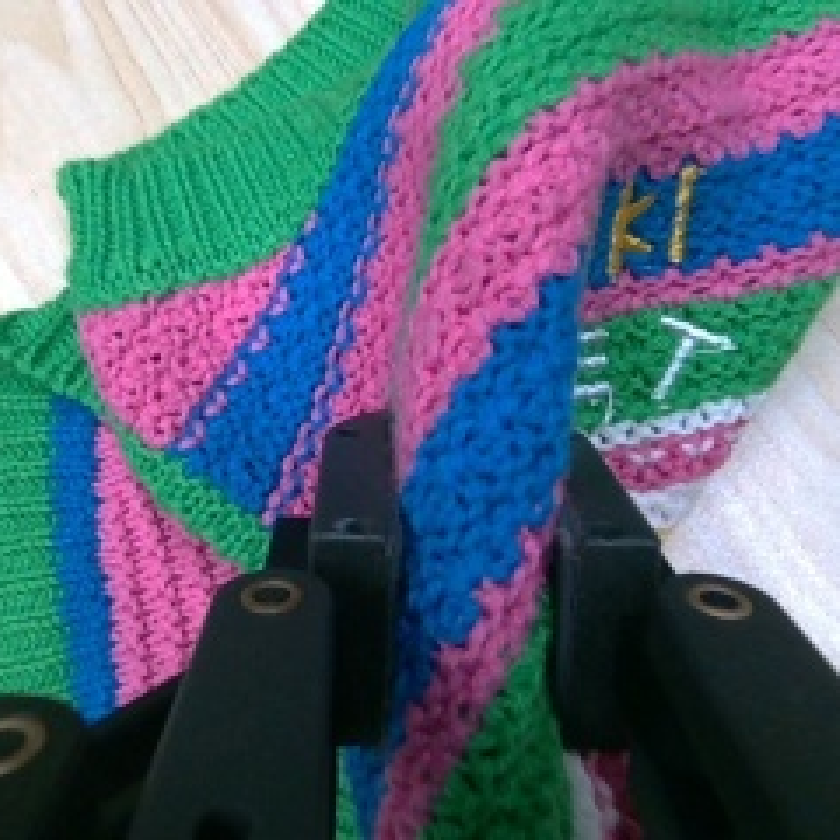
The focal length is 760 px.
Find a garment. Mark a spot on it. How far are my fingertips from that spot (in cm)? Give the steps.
Where the fingertips would meet: pixel (433, 464), depth ≈ 11.2 cm
Garment: pixel (505, 222), depth ≈ 7.6 cm
Forward = object depth - fingertip depth = 7.6 - 11.2 = -3.6 cm
Right of the fingertips ≈ 0.4 cm
Down from the fingertips ≈ -2.6 cm
Total distance = √(forward² + right² + down²) = √((-3.6)² + 0.4² + (-2.6)²) = 4.5 cm
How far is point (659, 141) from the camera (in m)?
0.095
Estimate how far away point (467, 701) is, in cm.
7.4
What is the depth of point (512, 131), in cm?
7.7
